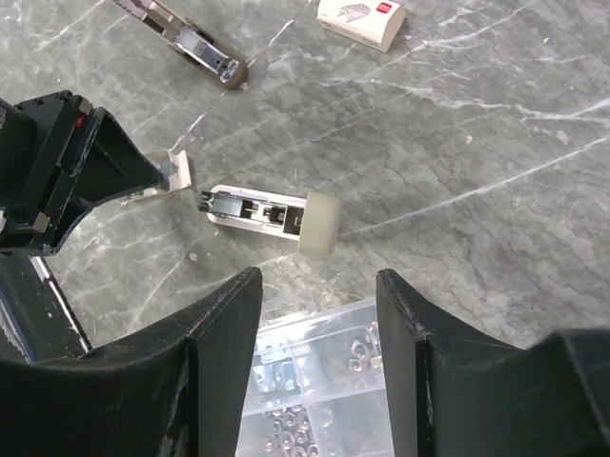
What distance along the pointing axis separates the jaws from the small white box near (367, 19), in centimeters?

19.9 centimetres

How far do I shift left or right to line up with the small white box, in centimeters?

Right: 2.7 centimetres

